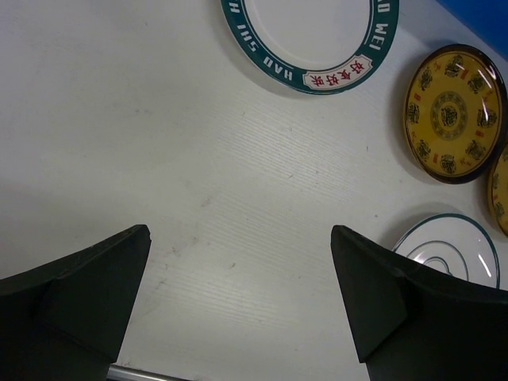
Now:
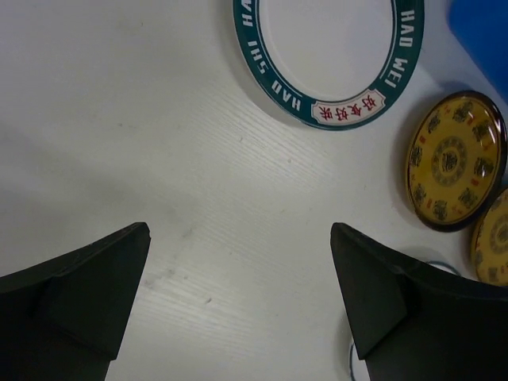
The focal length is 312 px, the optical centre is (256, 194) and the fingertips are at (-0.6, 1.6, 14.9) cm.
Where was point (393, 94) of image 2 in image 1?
[378, 55]
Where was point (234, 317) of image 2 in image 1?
[258, 281]
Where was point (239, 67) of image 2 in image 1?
[232, 48]
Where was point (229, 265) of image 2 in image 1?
[248, 230]
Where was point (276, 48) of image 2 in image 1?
[264, 28]
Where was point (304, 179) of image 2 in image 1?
[306, 145]
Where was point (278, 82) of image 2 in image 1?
[269, 58]
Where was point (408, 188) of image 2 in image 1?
[410, 145]
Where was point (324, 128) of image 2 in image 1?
[317, 94]
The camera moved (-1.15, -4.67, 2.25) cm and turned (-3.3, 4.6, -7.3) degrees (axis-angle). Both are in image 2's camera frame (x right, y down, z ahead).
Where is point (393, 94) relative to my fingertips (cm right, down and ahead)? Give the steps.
In image 1: (378, 55)
Lens distortion: small
With the camera's turn undone = (378, 55) rotated by (3.3, -4.6, 7.3) degrees = (370, 53)
Disparity in y = 53 - 94 = -41 px
Pixels from centre = 53 - 194 = -141 px
Depth = (focal length * move down - pixels from centre * move ahead) / disparity = (312 * (-4.67) - (-141) * 2.25) / (-41) = (-1457.04 - (-317.25)) / (-41) = -1139.79 / (-41) = 27.8 cm
Right of the camera ≈ 12.4 cm
Down from the camera ≈ -9.1 cm
From the fingertips = (right, down, depth) - fingertips = (12.4, -9.1, 27.8) - (-0.6, 1.6, 14.9) = (13.0, -10.7, 12.9) cm
If I closed now, would that point be between the fingertips? no
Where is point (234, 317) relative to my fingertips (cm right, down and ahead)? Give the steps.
In image 1: (258, 281)
Lens distortion: small
With the camera's turn undone = (258, 281) rotated by (3.3, -4.6, 7.3) degrees = (223, 260)
Disparity in y = 260 - 317 = -57 px
Pixels from centre = 260 - 194 = 66 px
Depth = (focal length * move down - pixels from centre * move ahead) / disparity = (312 * (-4.67) - 66 * 2.25) / (-57) = (-1457.04 - 148.5) / (-57) = -1605.54 / (-57) = 28.2 cm
Right of the camera = (x - centre x) * depth / focal length = (234 - 256) * 28.2 / 312 = -2.0 cm
Down from the camera = (y - centre y) * depth / focal length = (317 - 194) * 28.2 / 312 = 11.1 cm
From the fingertips = (right, down, depth) - fingertips = (-2.0, 11.1, 28.2) - (-0.6, 1.6, 14.9) = (-1.4, 9.5, 13.3) cm
If I closed now, would that point be between the fingertips? no
